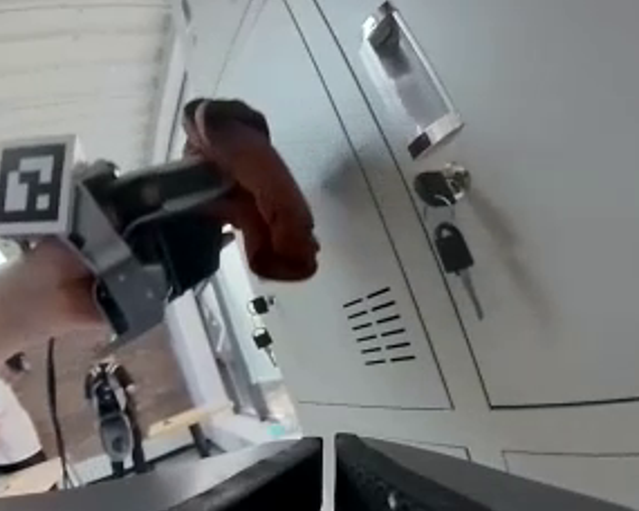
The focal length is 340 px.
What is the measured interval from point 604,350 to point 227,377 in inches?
148.72

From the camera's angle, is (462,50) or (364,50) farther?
(364,50)

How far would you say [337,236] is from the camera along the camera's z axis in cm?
28.8

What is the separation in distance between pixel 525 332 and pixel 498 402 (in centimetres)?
5.2

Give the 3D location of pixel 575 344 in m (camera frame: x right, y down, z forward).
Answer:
(0.128, 0.043, 0.143)

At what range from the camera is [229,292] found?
9.799 ft

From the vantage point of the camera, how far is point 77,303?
0.680 ft

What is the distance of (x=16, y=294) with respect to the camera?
0.19 metres

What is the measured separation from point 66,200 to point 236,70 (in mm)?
292

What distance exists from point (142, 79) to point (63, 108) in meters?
0.57

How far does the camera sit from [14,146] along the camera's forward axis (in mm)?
175

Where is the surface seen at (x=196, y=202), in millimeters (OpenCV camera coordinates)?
(-86, -37, 227)

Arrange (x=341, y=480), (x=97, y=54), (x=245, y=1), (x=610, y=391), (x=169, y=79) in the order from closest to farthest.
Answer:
(x=341, y=480), (x=610, y=391), (x=245, y=1), (x=97, y=54), (x=169, y=79)

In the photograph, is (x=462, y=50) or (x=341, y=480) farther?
(x=462, y=50)

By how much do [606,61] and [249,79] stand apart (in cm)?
34.8

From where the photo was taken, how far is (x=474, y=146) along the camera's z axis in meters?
0.17

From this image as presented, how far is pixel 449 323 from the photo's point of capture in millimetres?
208

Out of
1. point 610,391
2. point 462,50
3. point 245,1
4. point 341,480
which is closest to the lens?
point 341,480

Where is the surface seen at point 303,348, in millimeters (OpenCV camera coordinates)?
(-18, 106, 377)

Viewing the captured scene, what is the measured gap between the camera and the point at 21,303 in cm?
18.9

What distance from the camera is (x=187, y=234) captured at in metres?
0.26

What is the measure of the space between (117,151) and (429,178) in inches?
118.26

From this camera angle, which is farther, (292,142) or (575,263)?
(292,142)
